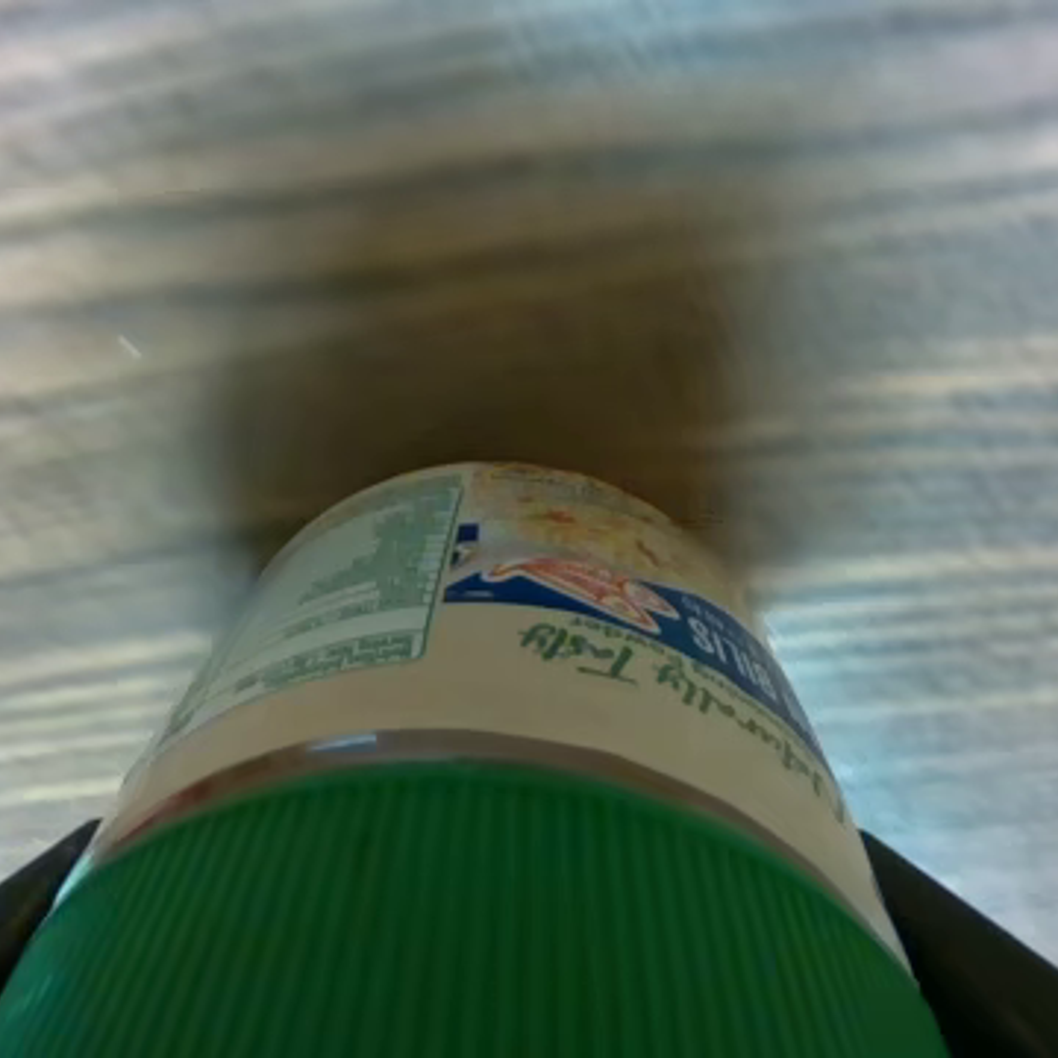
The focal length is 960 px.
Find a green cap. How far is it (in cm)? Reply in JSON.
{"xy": [424, 909], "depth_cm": 5.5}
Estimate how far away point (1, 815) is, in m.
0.14
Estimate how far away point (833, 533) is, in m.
0.12
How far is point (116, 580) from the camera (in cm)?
12.5
